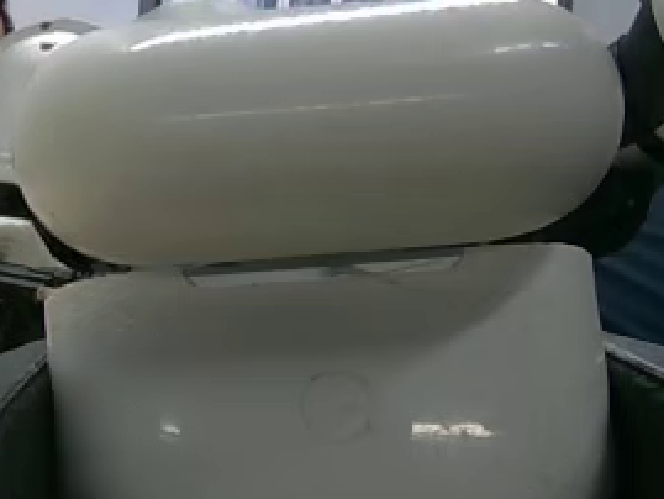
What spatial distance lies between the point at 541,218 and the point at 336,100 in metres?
0.022

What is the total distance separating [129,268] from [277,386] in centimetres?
1.8

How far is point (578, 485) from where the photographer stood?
8.6 cm

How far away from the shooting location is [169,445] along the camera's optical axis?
84mm

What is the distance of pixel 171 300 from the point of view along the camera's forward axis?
0.285 feet

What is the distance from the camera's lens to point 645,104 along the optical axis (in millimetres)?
358

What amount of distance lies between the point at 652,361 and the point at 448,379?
0.062ft

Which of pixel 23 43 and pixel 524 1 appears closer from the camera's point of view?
pixel 524 1

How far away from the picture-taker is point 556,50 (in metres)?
0.082

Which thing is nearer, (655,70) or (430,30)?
(430,30)

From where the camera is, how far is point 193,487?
3.26 inches

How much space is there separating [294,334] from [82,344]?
2.0cm

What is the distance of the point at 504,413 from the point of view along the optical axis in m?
0.085

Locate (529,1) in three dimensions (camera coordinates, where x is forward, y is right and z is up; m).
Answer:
(0.086, 0.016, 0.021)

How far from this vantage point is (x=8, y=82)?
0.307 m

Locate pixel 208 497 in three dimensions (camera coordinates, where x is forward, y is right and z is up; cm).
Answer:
(8.3, -1.1, -2.1)

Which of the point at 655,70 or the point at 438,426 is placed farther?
the point at 655,70

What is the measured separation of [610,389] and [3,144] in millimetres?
248

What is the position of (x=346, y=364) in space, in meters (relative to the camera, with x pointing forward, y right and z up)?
(0.086, 0.001, -0.010)

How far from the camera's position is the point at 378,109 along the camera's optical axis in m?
0.079
